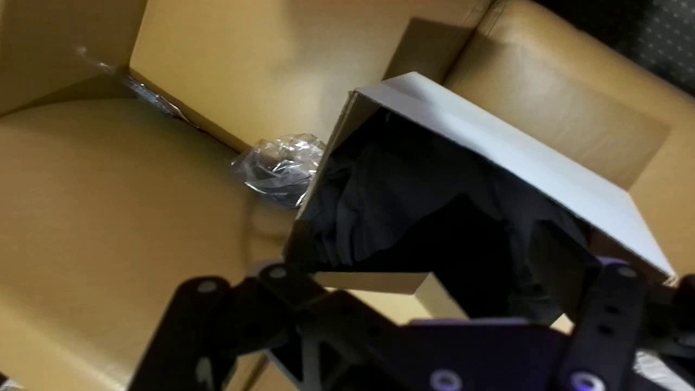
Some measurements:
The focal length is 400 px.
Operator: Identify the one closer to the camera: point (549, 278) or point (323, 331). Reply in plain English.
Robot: Point (323, 331) is nearer the lens.
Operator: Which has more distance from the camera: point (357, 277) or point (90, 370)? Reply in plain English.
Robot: Point (90, 370) is further away.
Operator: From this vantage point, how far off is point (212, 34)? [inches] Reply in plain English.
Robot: The camera is 29.8 inches from point (212, 34).
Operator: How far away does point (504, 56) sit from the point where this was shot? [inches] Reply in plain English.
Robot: Close to 25.5 inches.
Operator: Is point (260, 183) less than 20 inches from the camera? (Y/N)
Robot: N
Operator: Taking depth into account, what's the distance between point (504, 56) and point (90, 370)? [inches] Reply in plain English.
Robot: My estimate is 29.0 inches.
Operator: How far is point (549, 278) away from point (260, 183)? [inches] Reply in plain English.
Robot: Roughly 25.4 inches.
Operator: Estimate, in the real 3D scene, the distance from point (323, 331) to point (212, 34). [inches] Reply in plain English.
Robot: I get 31.2 inches.
